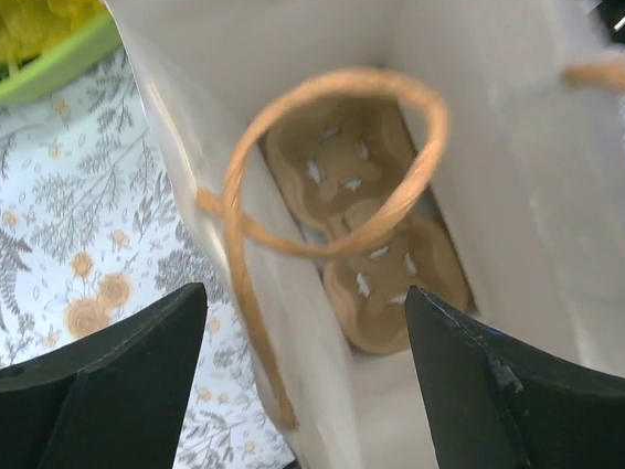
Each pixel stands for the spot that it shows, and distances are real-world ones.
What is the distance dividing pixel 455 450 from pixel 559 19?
12.0 centimetres

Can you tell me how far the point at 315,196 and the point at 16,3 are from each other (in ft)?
0.84

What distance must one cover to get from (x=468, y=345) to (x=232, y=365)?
0.34 metres

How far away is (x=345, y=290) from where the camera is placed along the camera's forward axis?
14.15 inches

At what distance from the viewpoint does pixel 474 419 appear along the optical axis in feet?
0.29

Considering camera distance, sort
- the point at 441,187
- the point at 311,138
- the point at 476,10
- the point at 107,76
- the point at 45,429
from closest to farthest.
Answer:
the point at 45,429, the point at 476,10, the point at 441,187, the point at 311,138, the point at 107,76

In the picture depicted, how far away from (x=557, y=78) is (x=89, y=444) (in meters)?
0.15

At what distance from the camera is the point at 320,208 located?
347 mm

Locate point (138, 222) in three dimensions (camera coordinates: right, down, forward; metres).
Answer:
(-0.159, -0.011, 0.395)

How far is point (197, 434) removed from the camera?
1.348ft

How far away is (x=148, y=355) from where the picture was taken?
98mm

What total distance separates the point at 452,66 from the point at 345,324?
0.738 feet

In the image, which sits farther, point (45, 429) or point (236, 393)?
point (236, 393)

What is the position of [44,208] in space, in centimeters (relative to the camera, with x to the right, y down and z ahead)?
(-25.0, -2.5, 39.9)

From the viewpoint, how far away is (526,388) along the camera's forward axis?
0.07 m

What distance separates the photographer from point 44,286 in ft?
1.33

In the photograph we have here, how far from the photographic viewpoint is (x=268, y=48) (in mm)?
203

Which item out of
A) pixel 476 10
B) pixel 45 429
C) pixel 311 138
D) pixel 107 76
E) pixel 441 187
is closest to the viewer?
pixel 45 429

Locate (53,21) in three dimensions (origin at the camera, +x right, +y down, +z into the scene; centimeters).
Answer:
(-19.4, -16.0, 32.3)

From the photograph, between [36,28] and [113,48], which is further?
[113,48]

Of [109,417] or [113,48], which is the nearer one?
[109,417]

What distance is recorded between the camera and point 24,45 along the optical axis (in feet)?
1.09

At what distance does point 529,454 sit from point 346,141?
0.31m
